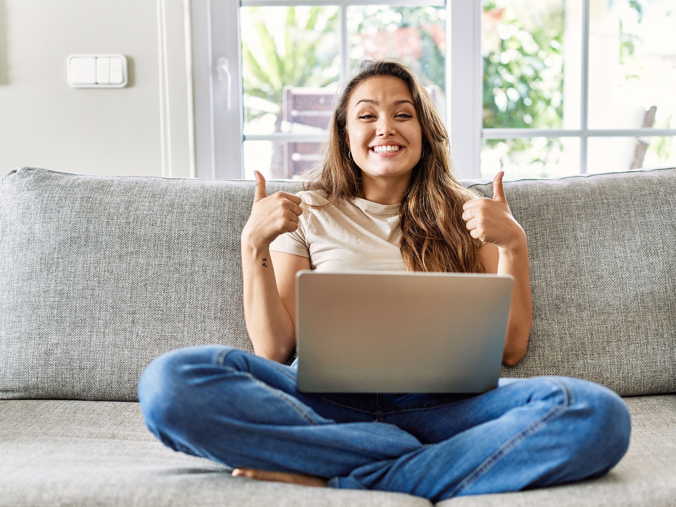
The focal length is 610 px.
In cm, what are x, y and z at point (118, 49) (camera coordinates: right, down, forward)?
(-66, -62, 185)

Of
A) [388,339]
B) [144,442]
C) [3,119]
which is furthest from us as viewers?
[3,119]

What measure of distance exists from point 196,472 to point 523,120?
161 centimetres

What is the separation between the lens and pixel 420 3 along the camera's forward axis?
199cm

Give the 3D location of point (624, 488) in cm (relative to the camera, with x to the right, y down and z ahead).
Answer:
(39, 32, 83)

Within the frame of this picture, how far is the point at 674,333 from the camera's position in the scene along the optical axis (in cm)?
130

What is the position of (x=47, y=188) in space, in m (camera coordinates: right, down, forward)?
(-0.65, -0.14, 1.36)

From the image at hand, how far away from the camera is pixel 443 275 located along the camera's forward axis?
2.58ft

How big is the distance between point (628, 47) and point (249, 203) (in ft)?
4.73

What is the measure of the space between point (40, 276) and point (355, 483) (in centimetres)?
83

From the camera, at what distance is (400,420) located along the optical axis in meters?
1.01

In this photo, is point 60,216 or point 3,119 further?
point 3,119

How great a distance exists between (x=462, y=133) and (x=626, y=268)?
82 cm

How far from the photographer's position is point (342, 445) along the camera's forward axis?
873mm

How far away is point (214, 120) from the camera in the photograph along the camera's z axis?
1954 mm

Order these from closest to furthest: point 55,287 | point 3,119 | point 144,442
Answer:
point 144,442 → point 55,287 → point 3,119

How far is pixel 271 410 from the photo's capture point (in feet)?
2.84

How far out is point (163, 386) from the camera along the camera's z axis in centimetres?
85

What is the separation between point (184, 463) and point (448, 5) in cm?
163

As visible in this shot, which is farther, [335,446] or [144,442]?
[144,442]

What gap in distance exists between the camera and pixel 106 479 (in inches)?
32.8

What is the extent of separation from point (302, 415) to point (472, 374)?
0.85 ft
